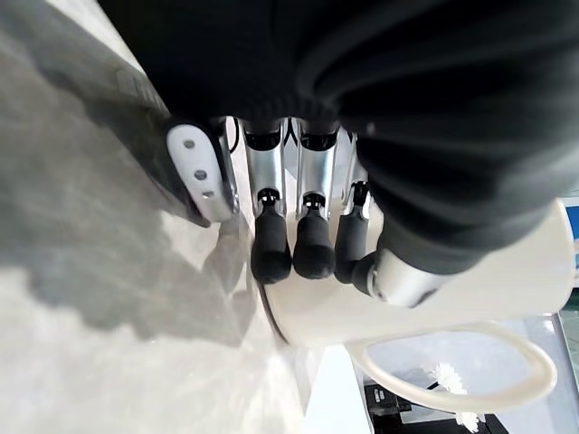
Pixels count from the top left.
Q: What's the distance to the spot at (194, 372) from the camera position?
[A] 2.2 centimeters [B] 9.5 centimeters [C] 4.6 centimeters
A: B
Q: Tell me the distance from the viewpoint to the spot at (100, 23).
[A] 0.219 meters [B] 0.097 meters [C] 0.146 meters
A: B
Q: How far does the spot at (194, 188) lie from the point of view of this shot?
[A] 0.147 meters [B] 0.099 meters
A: B
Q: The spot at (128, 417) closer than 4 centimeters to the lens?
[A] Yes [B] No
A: B
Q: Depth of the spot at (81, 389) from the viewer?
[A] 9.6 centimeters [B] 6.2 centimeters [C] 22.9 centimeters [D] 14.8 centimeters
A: B
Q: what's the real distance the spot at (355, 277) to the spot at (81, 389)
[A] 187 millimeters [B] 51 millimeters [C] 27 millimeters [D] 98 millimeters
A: D
